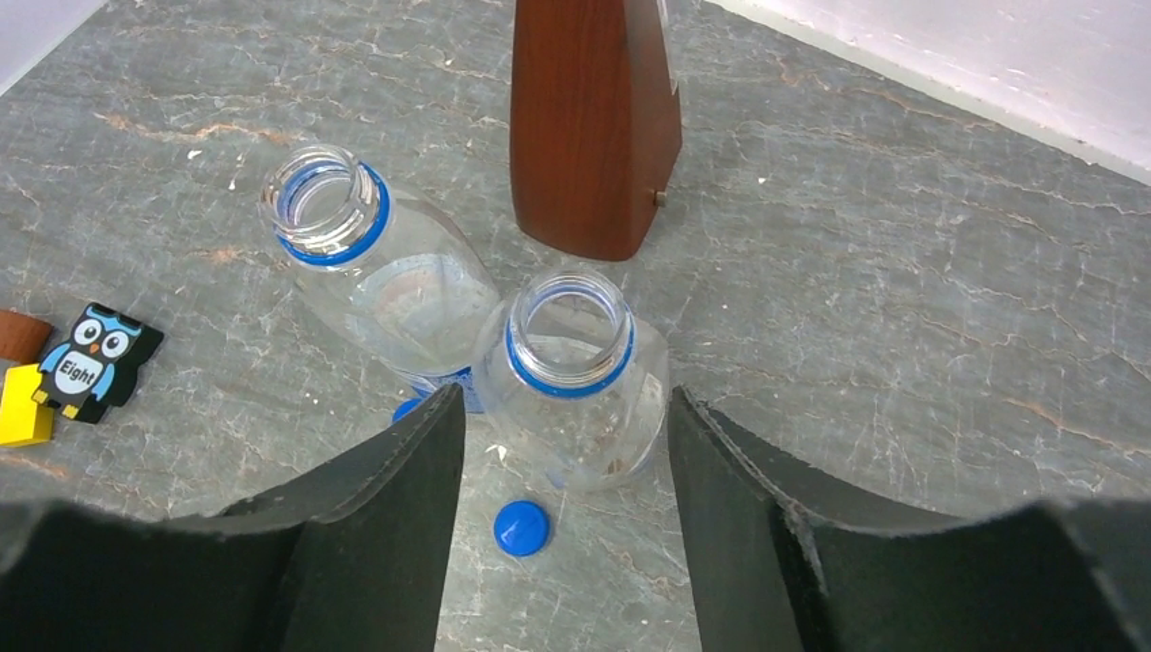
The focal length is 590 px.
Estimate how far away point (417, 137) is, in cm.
43.1
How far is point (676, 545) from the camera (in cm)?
32.7
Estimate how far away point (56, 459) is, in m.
0.37
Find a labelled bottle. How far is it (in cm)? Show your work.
Pixel: (394, 279)
Edges: (267, 181), (475, 333)
Apparent span = √((475 − 267)² + (333 − 181)²) = 258 px
Physical span ≈ 8.1 cm
Depth = focal length × physical span / apparent span = 590 × 8.1 / 258 = 18.5 cm
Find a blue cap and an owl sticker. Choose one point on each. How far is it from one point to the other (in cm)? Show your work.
Blue cap: at (521, 519), depth ≈ 32.6 cm
Owl sticker: at (90, 366), depth ≈ 36.9 cm
Offset across the image ≈ 29.0 cm
Depth offset = 36.9 − 32.6 = 4.3 cm
Straight-line distance = √(offset across the image² + depth offset²) = √(29.0² + 4.3²) = 29.3 cm
